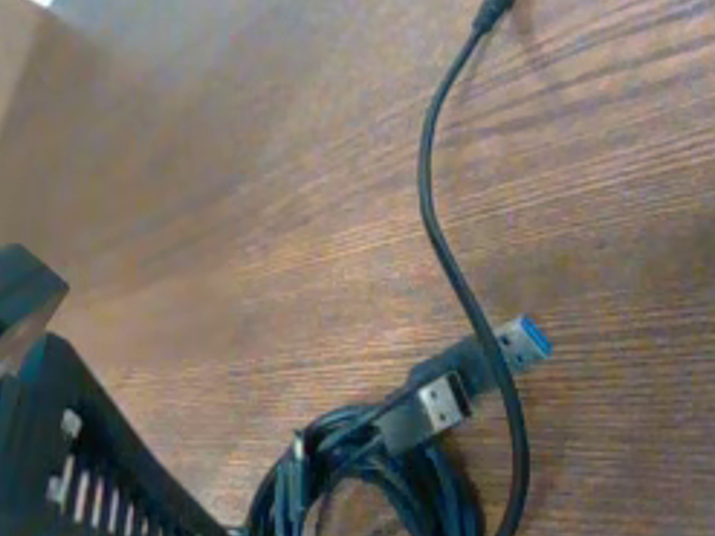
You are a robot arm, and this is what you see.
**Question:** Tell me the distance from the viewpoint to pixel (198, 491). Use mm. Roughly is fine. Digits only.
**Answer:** 362

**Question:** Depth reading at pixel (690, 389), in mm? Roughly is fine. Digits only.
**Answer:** 218

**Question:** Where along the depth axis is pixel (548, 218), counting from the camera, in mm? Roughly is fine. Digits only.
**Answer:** 275

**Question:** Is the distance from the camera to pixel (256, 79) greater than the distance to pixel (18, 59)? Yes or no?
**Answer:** No

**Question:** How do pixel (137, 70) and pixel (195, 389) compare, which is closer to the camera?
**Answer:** pixel (195, 389)

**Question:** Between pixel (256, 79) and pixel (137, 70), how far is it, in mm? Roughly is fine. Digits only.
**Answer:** 202

